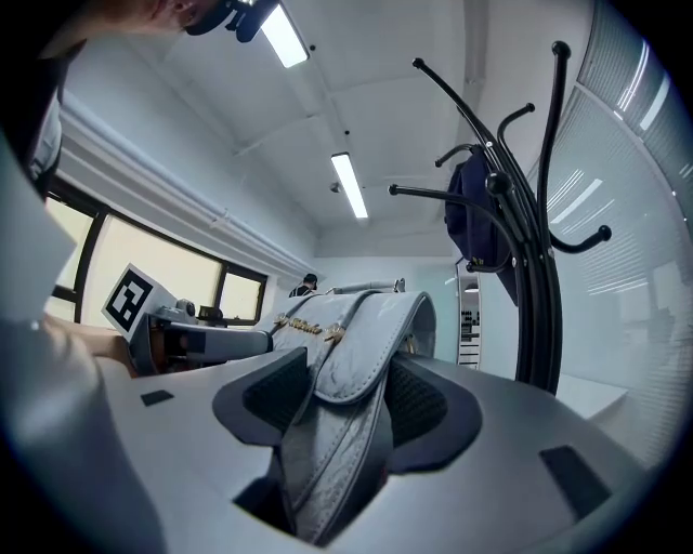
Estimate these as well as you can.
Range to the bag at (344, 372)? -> The camera is 0.09 m from the bag at (344, 372).
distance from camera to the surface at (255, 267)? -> 2.72 m from the camera.
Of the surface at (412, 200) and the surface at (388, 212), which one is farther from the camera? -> The surface at (388, 212) is more distant.
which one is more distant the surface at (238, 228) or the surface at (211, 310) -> It would be the surface at (211, 310).
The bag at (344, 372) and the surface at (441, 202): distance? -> Around 3.72 m.
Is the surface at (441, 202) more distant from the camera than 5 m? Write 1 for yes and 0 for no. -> 0
